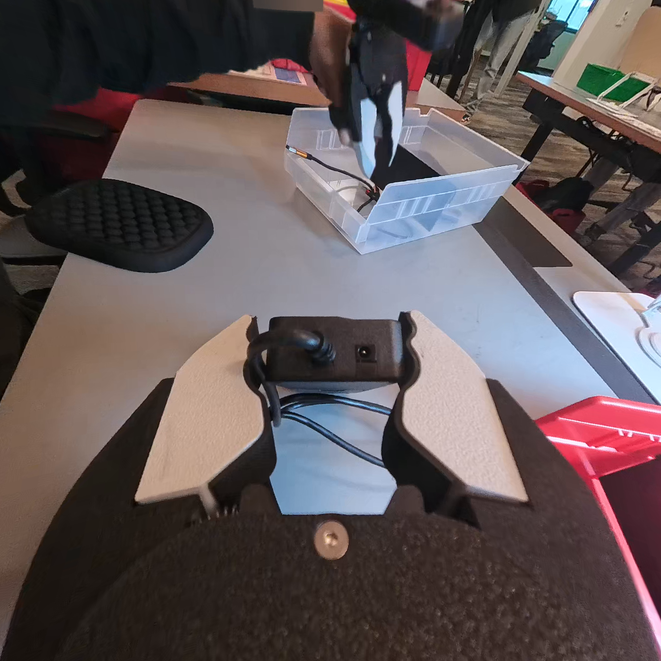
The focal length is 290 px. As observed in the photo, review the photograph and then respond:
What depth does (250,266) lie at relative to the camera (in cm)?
34.6

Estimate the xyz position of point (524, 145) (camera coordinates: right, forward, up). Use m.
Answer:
(2.255, 3.416, 2.142)

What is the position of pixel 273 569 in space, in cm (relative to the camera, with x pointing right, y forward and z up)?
(-0.9, 4.5, -3.8)

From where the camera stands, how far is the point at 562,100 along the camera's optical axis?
152.7 centimetres

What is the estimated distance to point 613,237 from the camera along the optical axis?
2.276 meters

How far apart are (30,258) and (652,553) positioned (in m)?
0.675

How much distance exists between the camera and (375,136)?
40.9 cm

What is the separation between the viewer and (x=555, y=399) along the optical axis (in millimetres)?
300

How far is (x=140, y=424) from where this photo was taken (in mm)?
75

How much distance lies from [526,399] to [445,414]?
0.279 m

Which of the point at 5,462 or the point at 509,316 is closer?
the point at 5,462

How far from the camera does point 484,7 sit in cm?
242.1

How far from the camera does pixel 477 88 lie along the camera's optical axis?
3294 mm

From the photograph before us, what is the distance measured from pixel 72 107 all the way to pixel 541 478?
0.913m

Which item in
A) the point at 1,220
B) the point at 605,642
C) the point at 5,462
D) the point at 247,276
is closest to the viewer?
the point at 605,642

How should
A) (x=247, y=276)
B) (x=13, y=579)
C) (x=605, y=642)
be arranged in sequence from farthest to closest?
(x=247, y=276) > (x=13, y=579) > (x=605, y=642)

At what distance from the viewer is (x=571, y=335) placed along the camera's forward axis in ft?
1.200

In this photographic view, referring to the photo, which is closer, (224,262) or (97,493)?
(97,493)

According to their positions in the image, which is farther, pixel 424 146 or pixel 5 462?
pixel 424 146

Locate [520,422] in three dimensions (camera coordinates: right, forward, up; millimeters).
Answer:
(49, 75, -24)

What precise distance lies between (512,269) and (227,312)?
40.9cm

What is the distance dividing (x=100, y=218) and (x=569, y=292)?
615 millimetres

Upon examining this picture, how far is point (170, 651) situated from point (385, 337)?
8.0 centimetres
